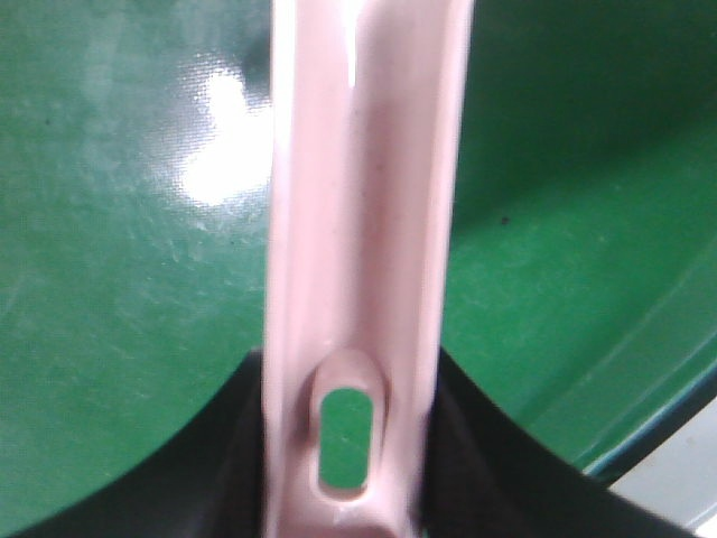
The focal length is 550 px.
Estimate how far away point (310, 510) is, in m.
0.108
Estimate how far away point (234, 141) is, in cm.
16.9
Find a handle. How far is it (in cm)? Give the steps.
Location: (370, 72)
Edges: (269, 266), (443, 271)
Apparent size = √((443 − 269)² + (271 − 266)²) = 174 px
Real size ≈ 3.4 cm
Depth = focal length × real size / apparent size = 550 × 3.4 / 174 = 10.7 cm
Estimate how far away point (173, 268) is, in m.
0.192
